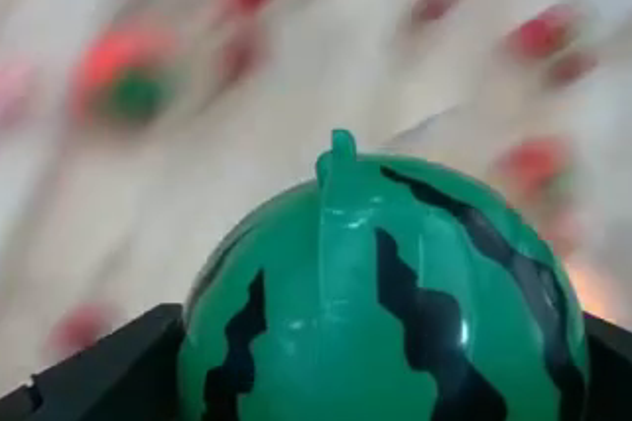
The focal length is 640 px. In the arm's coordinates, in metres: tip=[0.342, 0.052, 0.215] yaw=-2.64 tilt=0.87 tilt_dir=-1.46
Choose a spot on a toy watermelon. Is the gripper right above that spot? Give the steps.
Toy watermelon: at (375, 360)
Going straight down, the gripper lands at: (365, 334)
Error right in the picture: about -0.015 m
Error up in the picture: about -0.012 m
Picture right, in the arm's axes = (cos(yaw), sin(yaw)) = (cos(-2.64), sin(-2.64)) = (-0.877, -0.481)
Picture up, in the arm's axes = (-sin(yaw), cos(yaw)) = (0.481, -0.877)
Move = error right * picture right + error up * picture up = -0.015 * (-0.877, -0.481) + (-0.012) * (0.481, -0.877) = (0.007, 0.018) m
Target = tip + move = (0.342, 0.052) + (0.007, 0.018) = (0.349, 0.070) m
Distance to move = sqrt(0.007^2 + 0.018^2) = 0.019 m
Lined up (within 0.02 m)? 0.019 < 0.02, so yes
